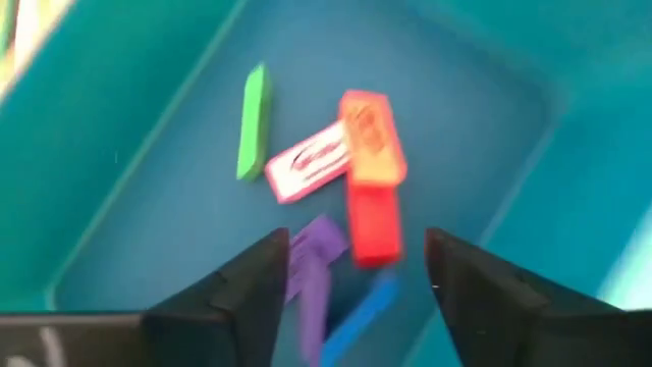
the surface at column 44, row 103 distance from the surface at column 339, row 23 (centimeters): 12.7
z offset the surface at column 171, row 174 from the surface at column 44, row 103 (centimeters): 5.2
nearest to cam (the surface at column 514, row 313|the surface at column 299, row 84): surface at column 514, row 313
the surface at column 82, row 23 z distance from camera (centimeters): 10.7
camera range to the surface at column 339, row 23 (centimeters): 16.5
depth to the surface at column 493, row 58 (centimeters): 16.3
